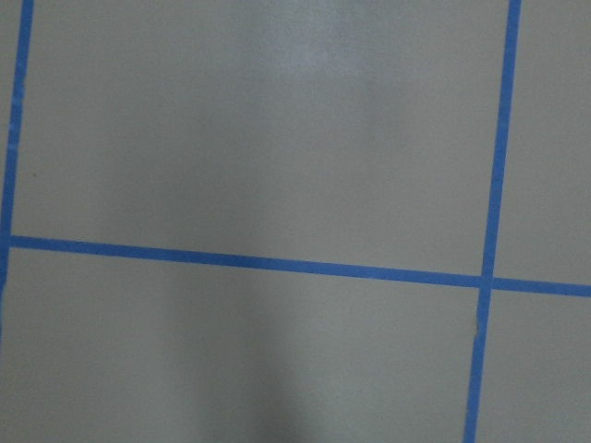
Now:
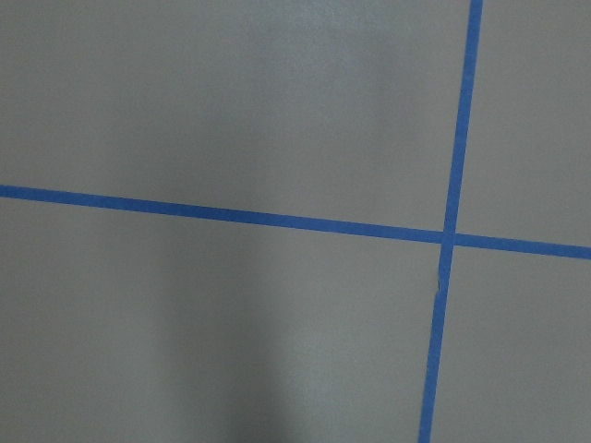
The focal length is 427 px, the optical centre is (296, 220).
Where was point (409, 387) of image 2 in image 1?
[450, 428]
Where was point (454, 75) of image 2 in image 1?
[489, 123]
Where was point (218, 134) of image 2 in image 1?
[260, 184]
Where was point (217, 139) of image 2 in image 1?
[260, 189]
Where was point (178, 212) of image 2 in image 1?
[223, 261]
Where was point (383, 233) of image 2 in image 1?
[423, 278]
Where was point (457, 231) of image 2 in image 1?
[495, 275]
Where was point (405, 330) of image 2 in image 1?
[445, 373]
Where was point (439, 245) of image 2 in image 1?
[476, 289]
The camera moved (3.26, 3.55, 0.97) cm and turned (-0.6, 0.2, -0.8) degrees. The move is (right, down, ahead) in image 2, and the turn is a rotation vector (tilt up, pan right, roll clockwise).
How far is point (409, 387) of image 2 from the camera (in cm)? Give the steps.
Same point in image 1: (450, 428)
Lens distortion: small
Corrected for the turn = (450, 428) rotated by (0.6, -0.2, 0.8) degrees = (445, 424)
Disparity in y = 424 − 387 = 37 px
Pixels from centre = 424 − 220 = 204 px
Depth = (focal length × move down − pixels from centre × move ahead) / disparity = (427 × 3.55 − 204 × 0.97) / 37 = (1515.85 − 197.88) / 37 = 1317.97 / 37 = 35.6 cm
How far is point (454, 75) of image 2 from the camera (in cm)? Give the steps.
Same point in image 1: (489, 123)
Lens distortion: small
Corrected for the turn = (489, 123) rotated by (0.6, -0.2, 0.8) degrees = (489, 121)
Disparity in y = 121 − 75 = 46 px
Pixels from centre = 121 − 220 = -99 px
Depth = (focal length × move down − pixels from centre × move ahead) / disparity = (427 × 3.55 − (-99) × 0.97) / 46 = (1515.85 − (-96.03)) / 46 = 1611.88 / 46 = 35.0 cm
